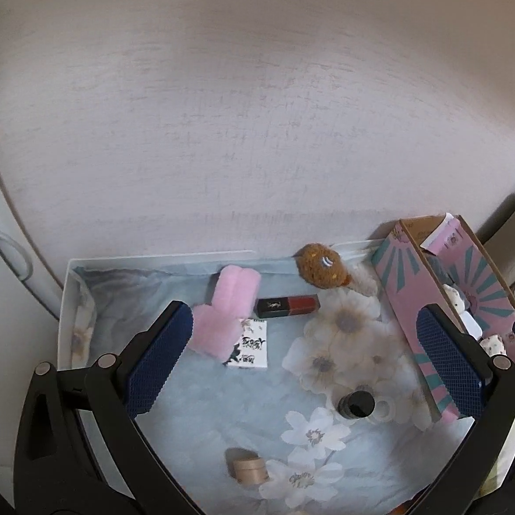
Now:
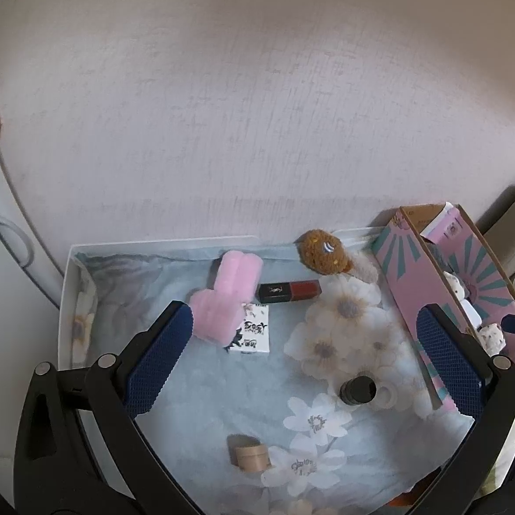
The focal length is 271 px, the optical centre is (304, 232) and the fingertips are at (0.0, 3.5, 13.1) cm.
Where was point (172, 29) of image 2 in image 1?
[163, 44]
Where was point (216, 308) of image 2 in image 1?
[213, 324]
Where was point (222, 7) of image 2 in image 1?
[214, 20]
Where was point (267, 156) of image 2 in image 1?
[264, 172]
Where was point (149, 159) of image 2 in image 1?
[144, 175]
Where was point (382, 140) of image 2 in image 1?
[381, 153]
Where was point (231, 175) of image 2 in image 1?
[227, 191]
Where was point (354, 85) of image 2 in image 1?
[352, 99]
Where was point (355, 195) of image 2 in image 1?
[354, 209]
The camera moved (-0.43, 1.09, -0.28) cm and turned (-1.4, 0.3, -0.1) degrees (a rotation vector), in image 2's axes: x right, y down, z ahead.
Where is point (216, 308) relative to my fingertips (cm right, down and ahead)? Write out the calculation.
In image 1: (213, 324)
Lens distortion: too large to triangulate
Depth by eye ≈ 28.3 cm
Right of the camera ≈ -9.8 cm
Down from the camera ≈ 8.5 cm
From the fingertips = (right, down, depth) − fingertips = (-9.8, 8.5, 28.3) − (0.0, 3.5, 13.1) = (-9.8, 5.0, 15.2) cm
Between the fingers? no
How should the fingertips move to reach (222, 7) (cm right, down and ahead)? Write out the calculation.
In image 1: (214, 20)
Lens distortion: too large to triangulate
Depth by eye ≈ 14.2 cm
Right of the camera ≈ -6.1 cm
Down from the camera ≈ -16.7 cm
From the fingertips = (right, down, depth) − fingertips = (-6.1, -16.7, 14.2) − (0.0, 3.5, 13.1) = (-6.1, -20.2, 1.1) cm
Between the fingers? no
